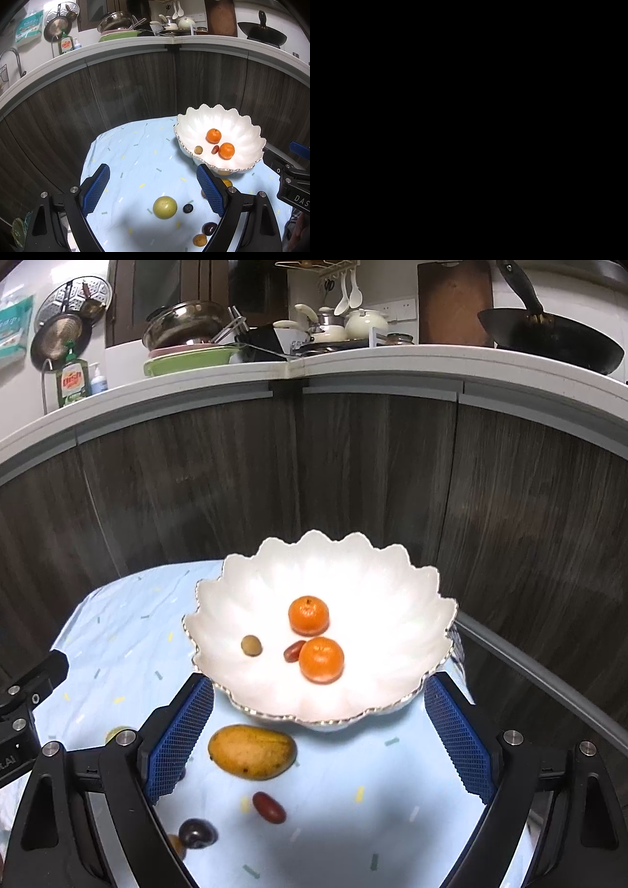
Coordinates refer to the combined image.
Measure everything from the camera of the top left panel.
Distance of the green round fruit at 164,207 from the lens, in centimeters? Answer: 18.1 centimeters
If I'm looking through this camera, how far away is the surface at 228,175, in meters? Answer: 0.247 meters
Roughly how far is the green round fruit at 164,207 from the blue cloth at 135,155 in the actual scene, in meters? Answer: 0.186 meters
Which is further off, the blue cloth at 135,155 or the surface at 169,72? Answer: the surface at 169,72
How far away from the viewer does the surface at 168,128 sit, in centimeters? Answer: 43.3 centimeters
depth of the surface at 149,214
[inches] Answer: 7.9 inches
